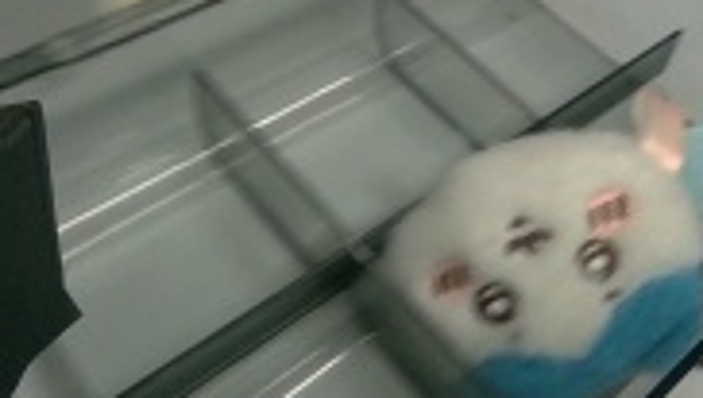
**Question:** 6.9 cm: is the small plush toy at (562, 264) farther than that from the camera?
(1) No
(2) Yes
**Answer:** 2

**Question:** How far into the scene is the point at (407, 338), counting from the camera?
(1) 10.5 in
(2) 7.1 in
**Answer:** 2

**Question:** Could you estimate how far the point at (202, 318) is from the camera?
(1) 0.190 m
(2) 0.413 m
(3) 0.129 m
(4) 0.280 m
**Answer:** 1

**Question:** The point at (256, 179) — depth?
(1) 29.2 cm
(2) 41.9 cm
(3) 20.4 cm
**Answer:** 3

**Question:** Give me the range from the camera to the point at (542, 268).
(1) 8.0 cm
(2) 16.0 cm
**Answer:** 2

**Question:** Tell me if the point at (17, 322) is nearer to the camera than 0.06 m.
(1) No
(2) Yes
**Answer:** 1

